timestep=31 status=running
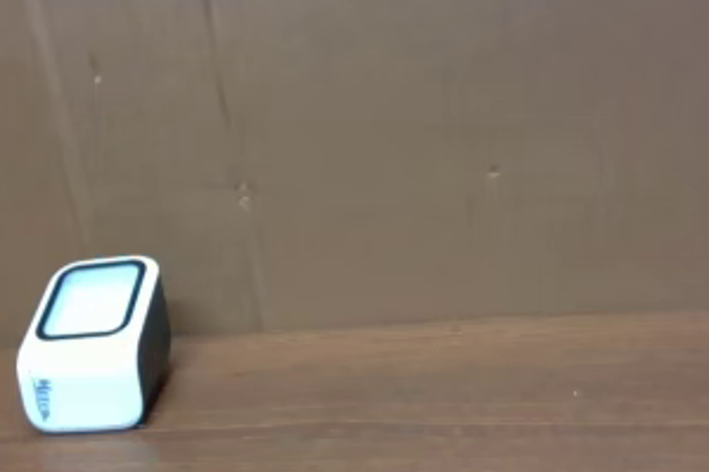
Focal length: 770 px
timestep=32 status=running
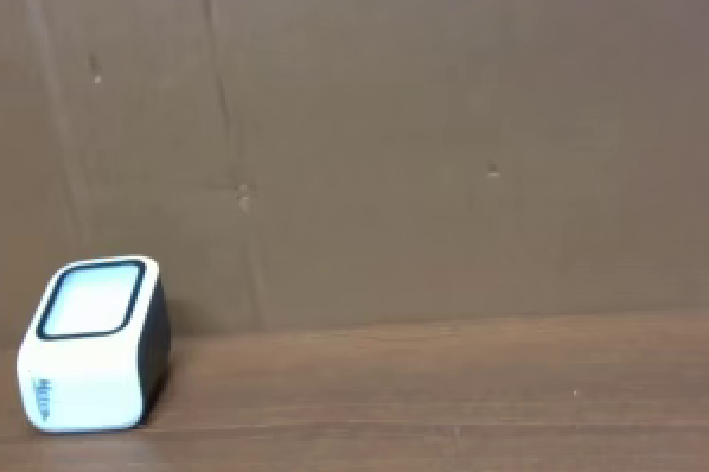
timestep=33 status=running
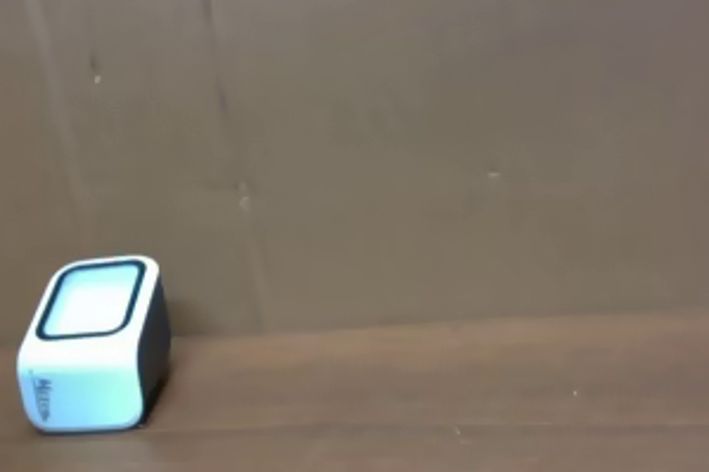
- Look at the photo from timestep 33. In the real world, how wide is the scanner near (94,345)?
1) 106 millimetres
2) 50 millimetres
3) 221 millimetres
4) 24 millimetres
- 1)
